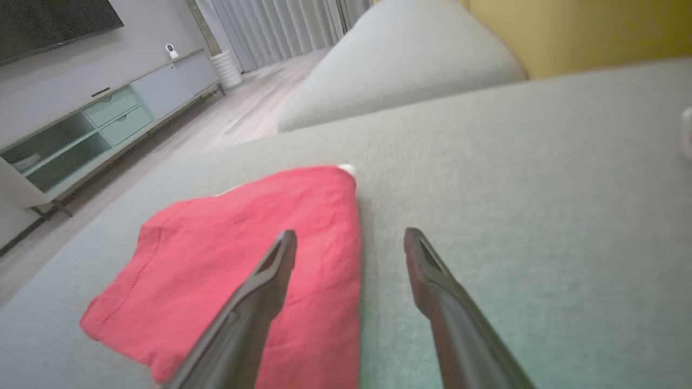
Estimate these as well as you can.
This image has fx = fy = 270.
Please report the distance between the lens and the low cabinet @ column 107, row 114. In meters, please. Approx. 1.819 meters
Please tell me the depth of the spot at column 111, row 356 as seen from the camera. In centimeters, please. Approx. 20.9 centimeters
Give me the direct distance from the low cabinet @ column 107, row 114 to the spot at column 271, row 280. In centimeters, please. Approx. 251.8 centimeters
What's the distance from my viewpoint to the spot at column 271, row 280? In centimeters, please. Approx. 8.2 centimeters
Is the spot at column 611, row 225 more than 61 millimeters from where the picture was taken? Yes
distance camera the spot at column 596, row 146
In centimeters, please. Approx. 19.6 centimeters
